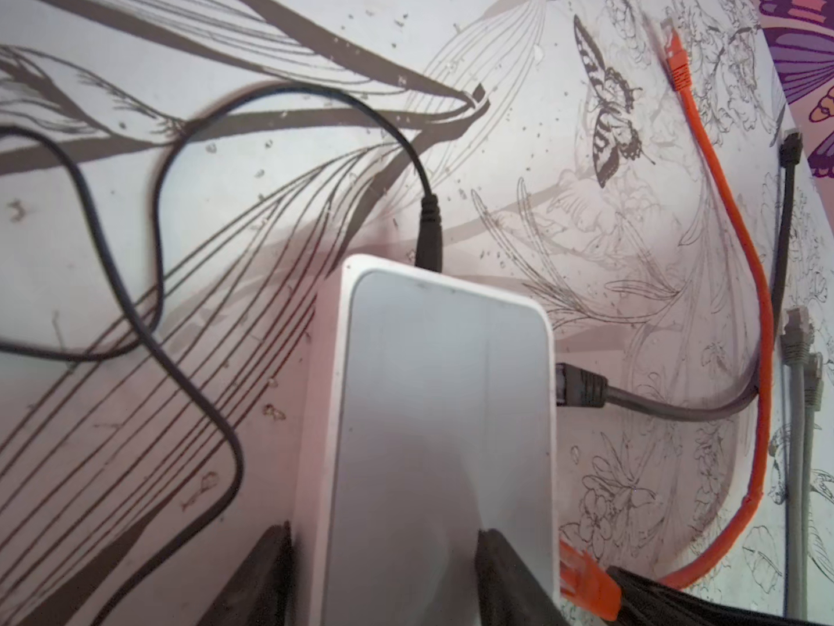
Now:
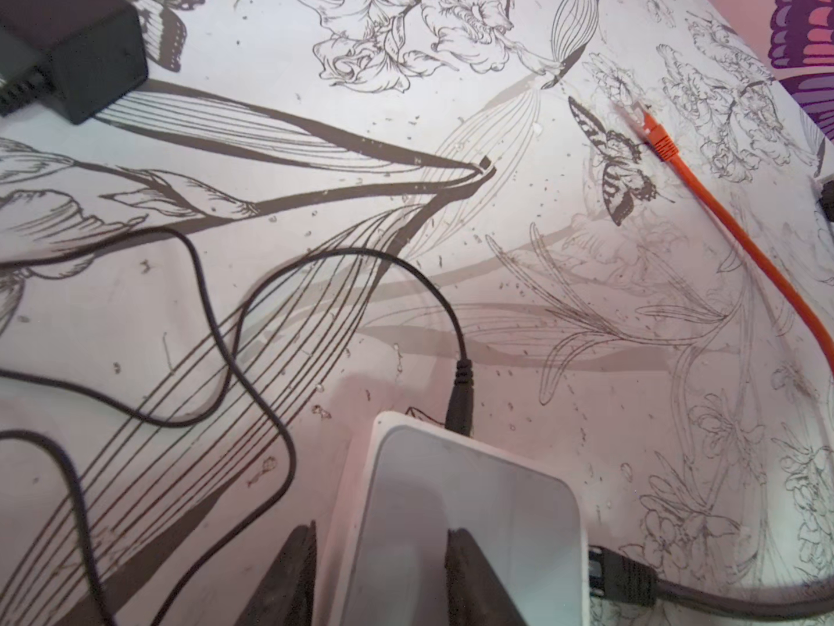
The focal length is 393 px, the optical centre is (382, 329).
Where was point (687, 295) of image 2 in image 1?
[650, 270]
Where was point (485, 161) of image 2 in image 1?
[479, 91]
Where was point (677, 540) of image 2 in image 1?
[607, 514]
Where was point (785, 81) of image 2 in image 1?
[768, 30]
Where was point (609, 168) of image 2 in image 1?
[602, 116]
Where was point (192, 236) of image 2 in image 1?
[88, 164]
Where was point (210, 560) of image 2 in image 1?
[136, 602]
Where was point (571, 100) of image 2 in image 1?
[576, 20]
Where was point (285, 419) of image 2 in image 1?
[231, 422]
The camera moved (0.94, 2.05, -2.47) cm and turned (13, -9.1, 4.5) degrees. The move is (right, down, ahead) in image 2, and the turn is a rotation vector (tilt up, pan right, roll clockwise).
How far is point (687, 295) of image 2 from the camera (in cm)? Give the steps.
Match in image 1: (650, 270)
Lens distortion: small
With the camera's turn undone = (650, 270) rotated by (-13, 9.1, -4.5) degrees = (745, 332)
Shift in x = 745 - 687 = 58 px
Pixels from centre = 745 - 382 = 363 px
Depth = (focal length * move right - pixels from centre * move ahead) / shift = (393 * 0.94 - 363 * (-2.47)) / 58 = (369.42 - (-896.61)) / 58 = 1266.03 / 58 = 21.8 cm
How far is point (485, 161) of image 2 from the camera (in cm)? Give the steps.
Match in image 1: (479, 91)
Lens distortion: small, but non-square pixels can throw off triangulation
Depth by eye ≈ 19.6 cm
